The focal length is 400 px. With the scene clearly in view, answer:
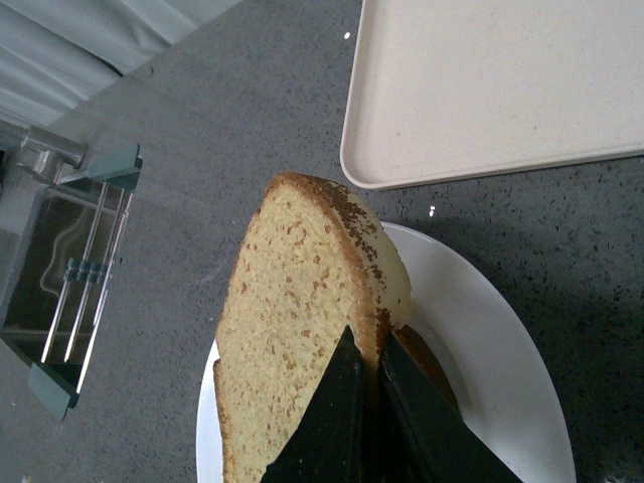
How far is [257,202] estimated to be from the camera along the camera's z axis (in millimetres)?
335

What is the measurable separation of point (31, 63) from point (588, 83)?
0.95m

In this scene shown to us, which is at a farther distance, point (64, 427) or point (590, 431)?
point (64, 427)

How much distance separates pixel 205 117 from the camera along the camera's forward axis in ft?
1.45

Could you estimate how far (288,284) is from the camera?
130mm

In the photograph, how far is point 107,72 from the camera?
73.8 cm

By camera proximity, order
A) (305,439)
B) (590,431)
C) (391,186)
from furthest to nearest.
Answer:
(391,186)
(590,431)
(305,439)

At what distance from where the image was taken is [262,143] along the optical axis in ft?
1.16

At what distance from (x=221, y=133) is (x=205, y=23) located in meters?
0.20

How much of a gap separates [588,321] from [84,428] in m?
0.53

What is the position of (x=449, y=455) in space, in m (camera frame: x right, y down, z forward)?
(0.019, 0.032, 0.061)

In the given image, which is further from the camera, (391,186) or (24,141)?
(24,141)

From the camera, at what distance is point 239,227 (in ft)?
1.13

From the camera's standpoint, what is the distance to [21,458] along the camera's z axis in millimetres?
586

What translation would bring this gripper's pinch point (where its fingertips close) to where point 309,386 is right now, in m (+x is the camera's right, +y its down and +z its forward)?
(-0.012, 0.018, 0.013)

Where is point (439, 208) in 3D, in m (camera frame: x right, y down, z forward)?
(0.064, -0.020, 0.221)

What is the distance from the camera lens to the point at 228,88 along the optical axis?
1.380 feet

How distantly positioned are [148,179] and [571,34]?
471 millimetres

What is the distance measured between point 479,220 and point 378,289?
0.433 feet

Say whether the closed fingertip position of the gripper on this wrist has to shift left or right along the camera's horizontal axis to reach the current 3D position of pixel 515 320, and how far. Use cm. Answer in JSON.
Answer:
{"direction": "right", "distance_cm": 6.7}

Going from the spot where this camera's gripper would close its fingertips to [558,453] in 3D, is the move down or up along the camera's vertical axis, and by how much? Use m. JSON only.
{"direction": "down", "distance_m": 0.049}

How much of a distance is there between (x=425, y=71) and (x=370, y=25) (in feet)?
0.23

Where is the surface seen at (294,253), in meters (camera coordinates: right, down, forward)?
(-0.009, 0.002, 0.128)

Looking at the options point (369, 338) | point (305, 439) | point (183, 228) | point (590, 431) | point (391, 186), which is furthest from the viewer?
point (183, 228)

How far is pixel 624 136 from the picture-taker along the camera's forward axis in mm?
167

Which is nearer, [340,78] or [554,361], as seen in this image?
[554,361]

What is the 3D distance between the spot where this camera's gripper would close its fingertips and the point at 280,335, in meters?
0.04
